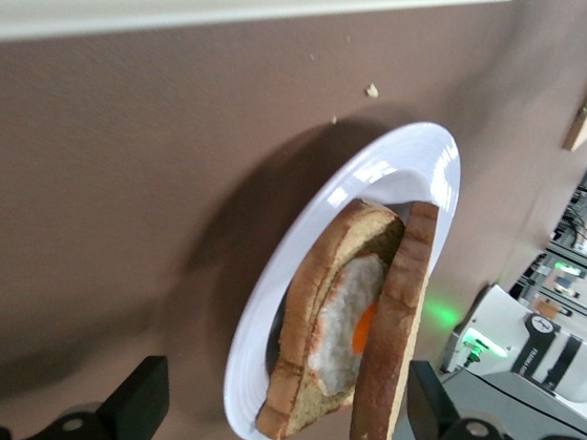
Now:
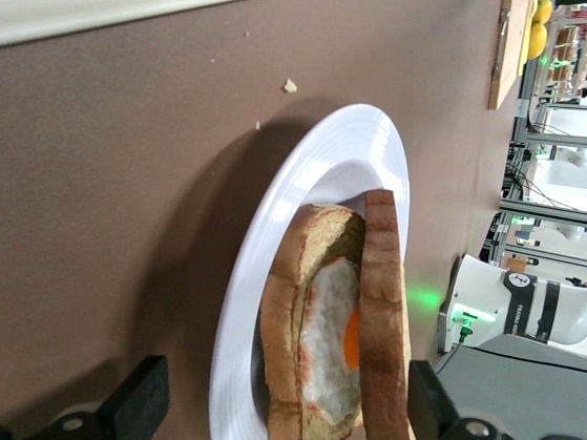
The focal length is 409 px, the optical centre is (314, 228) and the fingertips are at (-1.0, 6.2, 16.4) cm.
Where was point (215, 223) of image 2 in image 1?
[278, 193]
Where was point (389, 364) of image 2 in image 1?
[389, 357]
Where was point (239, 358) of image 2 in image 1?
[265, 313]
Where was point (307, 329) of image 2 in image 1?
[327, 307]
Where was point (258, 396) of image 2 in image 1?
[270, 350]
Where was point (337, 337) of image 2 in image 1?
[351, 322]
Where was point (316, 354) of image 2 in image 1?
[329, 331]
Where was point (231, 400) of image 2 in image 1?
[249, 342]
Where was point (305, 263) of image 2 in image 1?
[341, 250]
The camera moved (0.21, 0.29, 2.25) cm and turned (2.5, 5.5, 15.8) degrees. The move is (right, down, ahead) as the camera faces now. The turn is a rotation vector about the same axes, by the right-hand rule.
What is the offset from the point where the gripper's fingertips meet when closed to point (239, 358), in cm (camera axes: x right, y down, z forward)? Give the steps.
Match in image 1: (265, 313)
Lens distortion: small
Corrected for the turn = (265, 313) rotated by (-2.5, -5.5, -15.8) degrees = (253, 349)
Shift in x = 253 - 239 = 14 px
Pixels from centre = 253 - 314 = -61 px
Depth = (focal length * move right - pixels from centre * move ahead) / shift = (409 * 0.21 - (-61) * 2.25) / 14 = (85.89 - (-137.25)) / 14 = 223.14 / 14 = 15.9 cm
Right of the camera = (x - centre x) * depth / focal length = (239 - 314) * 15.9 / 409 = -2.9 cm
Down from the camera = (y - centre y) * depth / focal length = (358 - 228) * 15.9 / 409 = 5.1 cm
From the fingertips = (right, down, depth) - fingertips = (-2.9, 5.1, 15.9) - (-1.0, 6.2, 16.4) = (-1.9, -1.1, -0.5) cm
Between the fingers? maybe
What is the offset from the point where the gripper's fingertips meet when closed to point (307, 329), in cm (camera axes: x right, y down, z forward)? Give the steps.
Match in image 1: (327, 307)
Lens distortion: small
Corrected for the turn = (327, 307) rotated by (-2.5, -5.5, -15.8) degrees = (312, 324)
Shift in x = 312 - 307 = 5 px, too small to triangulate
Depth by eye ≈ 19.4 cm
Right of the camera = (x - centre x) * depth / focal length = (307 - 314) * 19.4 / 409 = -0.3 cm
Down from the camera = (y - centre y) * depth / focal length = (329 - 228) * 19.4 / 409 = 4.8 cm
From the fingertips = (right, down, depth) - fingertips = (-0.3, 4.8, 19.4) - (-1.0, 6.2, 16.4) = (0.7, -1.4, 3.0) cm
Between the fingers? no
